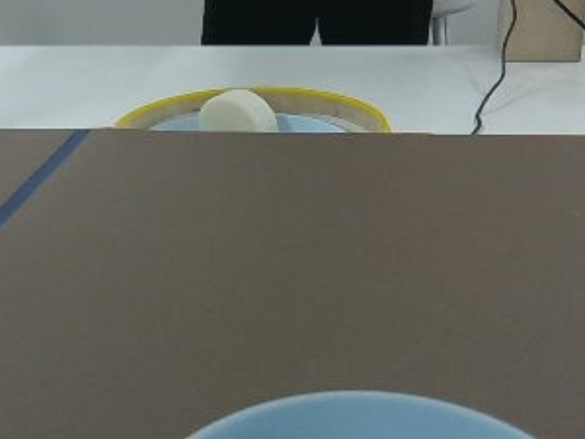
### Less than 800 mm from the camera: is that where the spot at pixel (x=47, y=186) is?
Yes

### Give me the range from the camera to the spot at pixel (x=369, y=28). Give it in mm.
1508

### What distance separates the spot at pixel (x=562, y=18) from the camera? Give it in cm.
109.5

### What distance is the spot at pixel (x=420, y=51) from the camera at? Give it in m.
1.196

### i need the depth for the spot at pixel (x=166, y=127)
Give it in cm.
76.4

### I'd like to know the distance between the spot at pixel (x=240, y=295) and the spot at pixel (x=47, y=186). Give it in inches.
6.7

